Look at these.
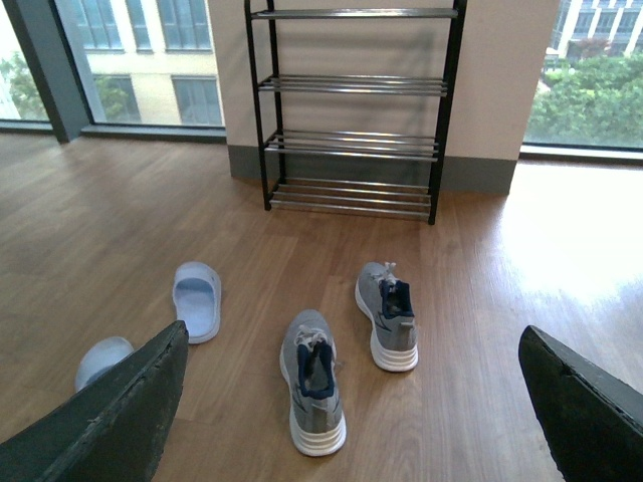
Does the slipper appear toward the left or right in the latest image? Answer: left
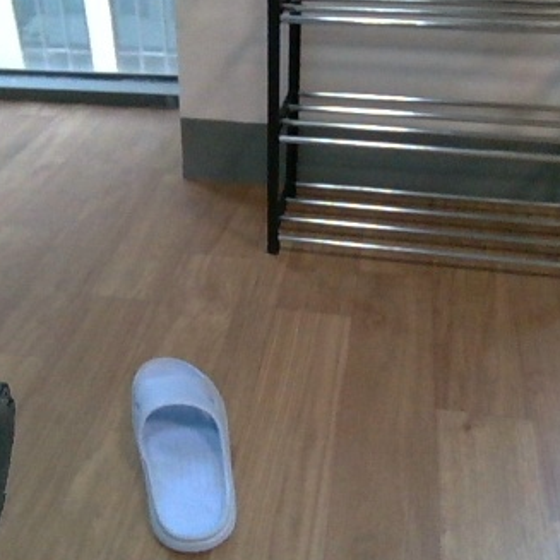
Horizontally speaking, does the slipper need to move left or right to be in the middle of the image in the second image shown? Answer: right
